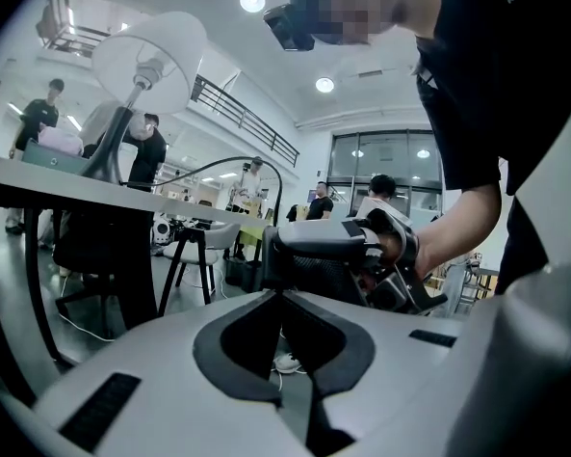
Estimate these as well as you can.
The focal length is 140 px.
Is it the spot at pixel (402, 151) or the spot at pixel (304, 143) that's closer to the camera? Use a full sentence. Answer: When the spot at pixel (402, 151) and the spot at pixel (304, 143) are compared by distance to the camera, the closer is the spot at pixel (402, 151).
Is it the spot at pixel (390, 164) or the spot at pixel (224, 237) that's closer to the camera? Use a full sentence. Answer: When the spot at pixel (390, 164) and the spot at pixel (224, 237) are compared by distance to the camera, the closer is the spot at pixel (224, 237).
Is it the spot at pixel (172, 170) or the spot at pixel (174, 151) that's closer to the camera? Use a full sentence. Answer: When the spot at pixel (172, 170) and the spot at pixel (174, 151) are compared by distance to the camera, the closer is the spot at pixel (172, 170).
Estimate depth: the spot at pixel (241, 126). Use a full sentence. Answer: Relative to the camera, the spot at pixel (241, 126) sits at a depth of 10.1 ft.
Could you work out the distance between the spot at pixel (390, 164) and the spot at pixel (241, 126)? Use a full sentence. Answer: The spot at pixel (390, 164) and the spot at pixel (241, 126) are 13.8 ft apart.
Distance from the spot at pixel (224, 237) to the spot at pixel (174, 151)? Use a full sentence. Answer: The actual distance between the spot at pixel (174, 151) and the spot at pixel (224, 237) is close to 13.3 ft.
